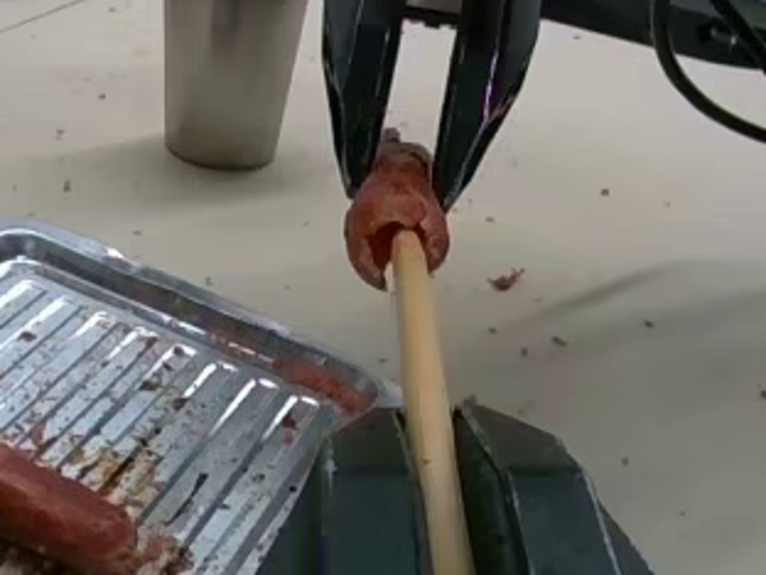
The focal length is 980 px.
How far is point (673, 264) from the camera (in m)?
0.39
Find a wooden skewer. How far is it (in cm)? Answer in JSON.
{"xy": [423, 406], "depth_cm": 10.3}
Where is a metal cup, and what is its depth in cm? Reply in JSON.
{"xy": [236, 43], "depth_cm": 36.7}
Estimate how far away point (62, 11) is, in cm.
51.8
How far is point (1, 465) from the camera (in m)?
0.21
